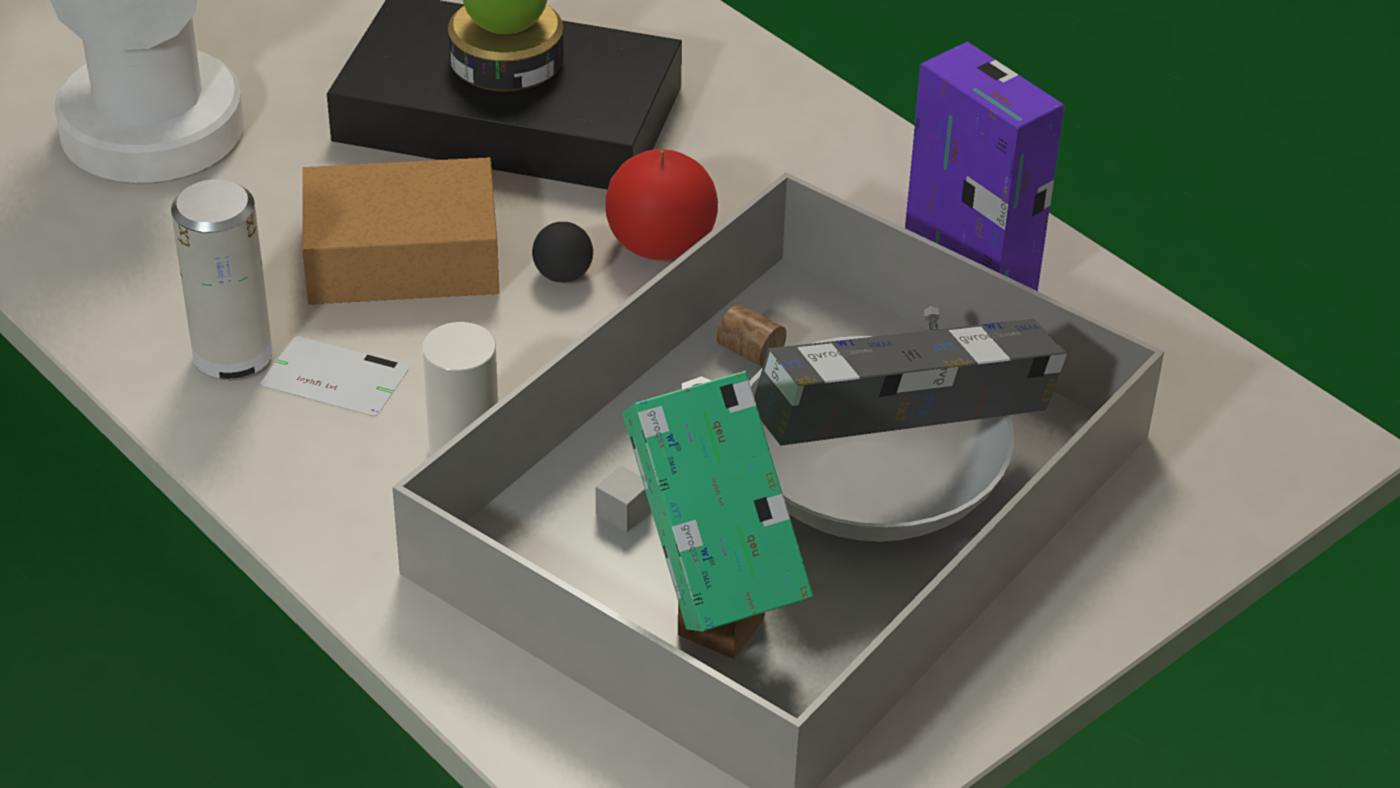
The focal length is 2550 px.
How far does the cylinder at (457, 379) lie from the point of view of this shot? ~5.2 ft
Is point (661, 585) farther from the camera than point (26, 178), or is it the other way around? Point (26, 178)
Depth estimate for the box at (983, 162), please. ~5.6 ft
